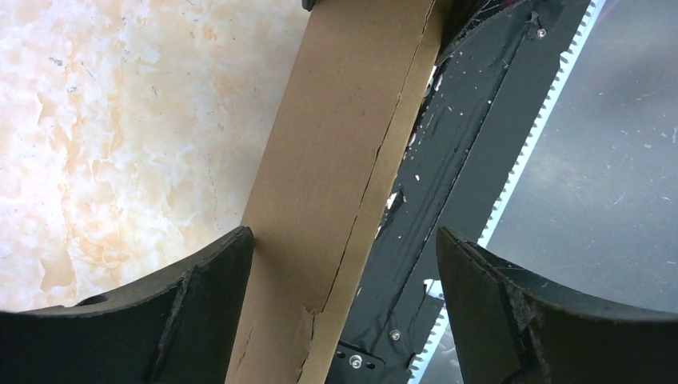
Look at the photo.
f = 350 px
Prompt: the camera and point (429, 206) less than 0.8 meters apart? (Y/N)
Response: Y.

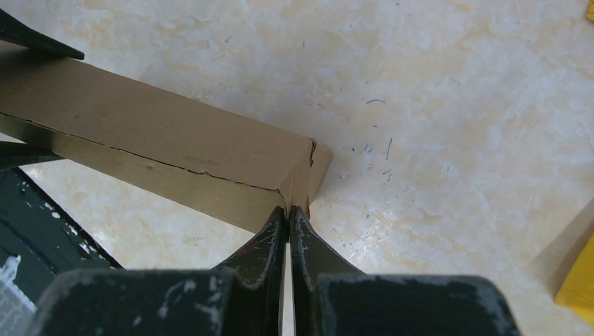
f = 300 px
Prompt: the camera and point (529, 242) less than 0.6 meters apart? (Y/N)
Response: Y.

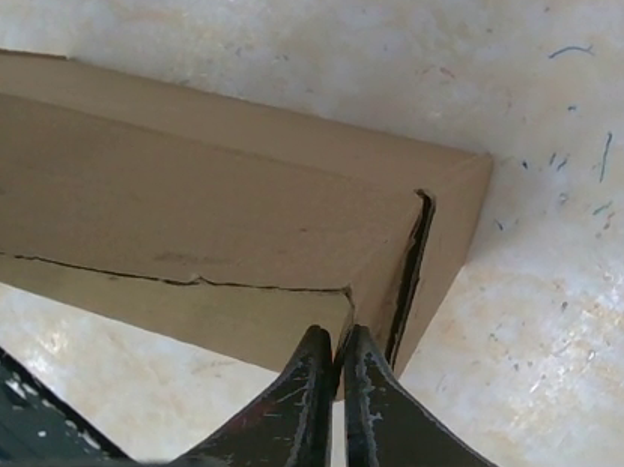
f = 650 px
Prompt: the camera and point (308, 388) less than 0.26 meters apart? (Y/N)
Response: Y.

